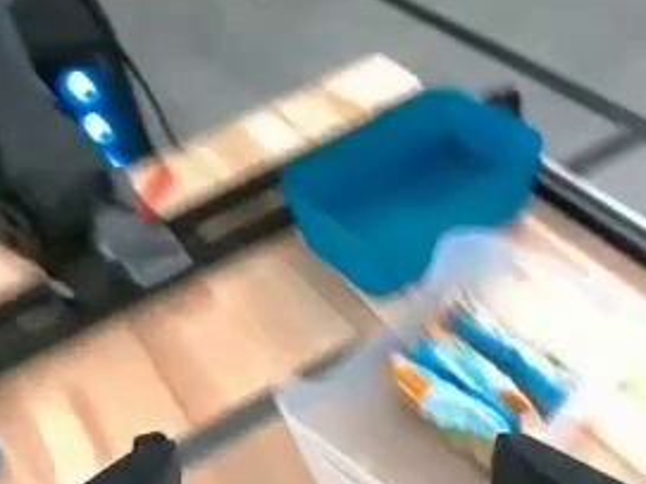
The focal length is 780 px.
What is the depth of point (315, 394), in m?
0.49
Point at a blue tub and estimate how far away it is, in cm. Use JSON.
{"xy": [430, 170], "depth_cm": 70.5}
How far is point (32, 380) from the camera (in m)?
0.62
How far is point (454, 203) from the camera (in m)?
0.59
